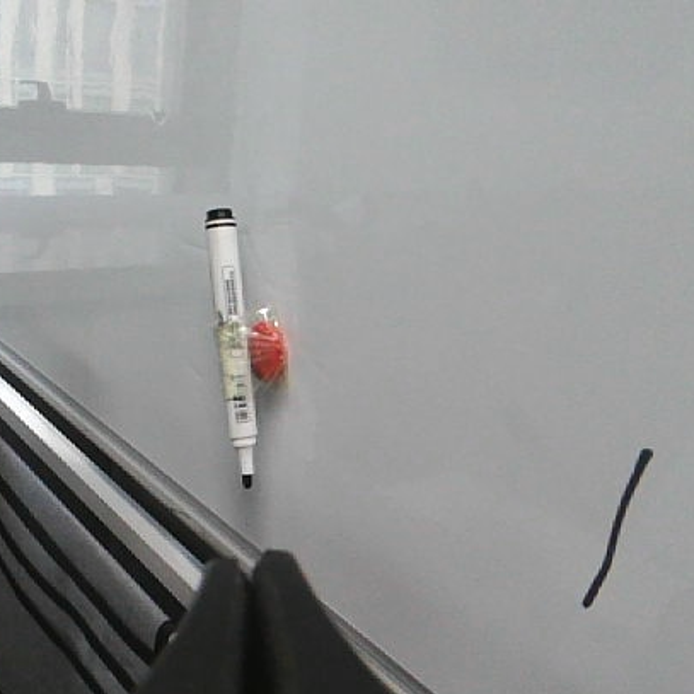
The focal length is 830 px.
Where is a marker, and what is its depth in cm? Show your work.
Position in the image: (232, 350)
Edges: (219, 208), (248, 486)
Span in pixels = √((248 - 219)² + (486 - 208)²) = 280 px
Physical span ≈ 13.5 cm
Depth = focal length · physical span / span in pixels = 830 · 13.5 / 280 = 40.0 cm
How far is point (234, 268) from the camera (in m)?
0.40
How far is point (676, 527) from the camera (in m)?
0.25
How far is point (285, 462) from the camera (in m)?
0.41
